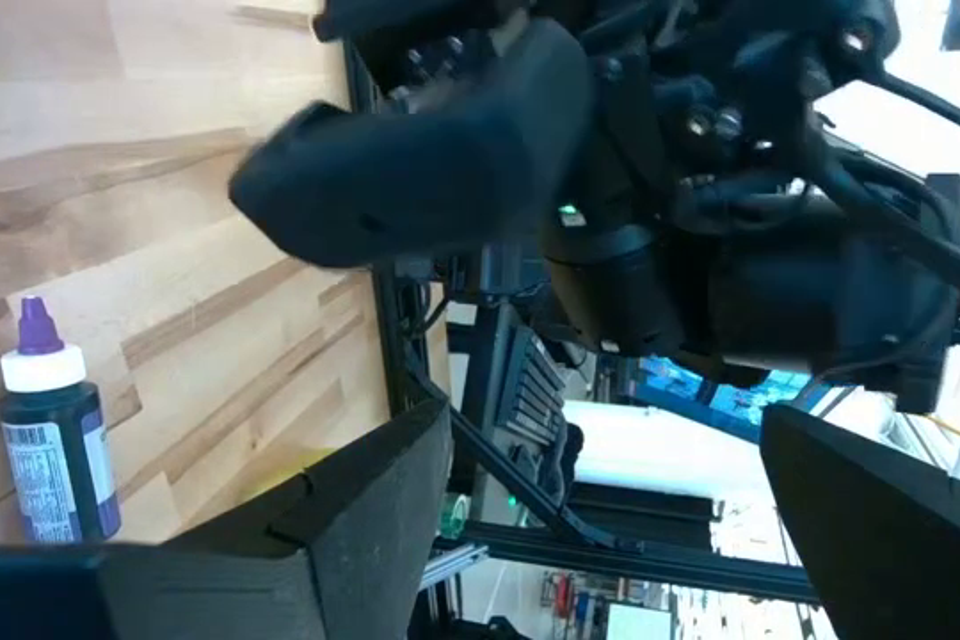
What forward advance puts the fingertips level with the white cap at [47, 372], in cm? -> approximately 13.2 cm
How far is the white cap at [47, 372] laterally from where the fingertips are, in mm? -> 236 mm left
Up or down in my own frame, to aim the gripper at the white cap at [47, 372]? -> down
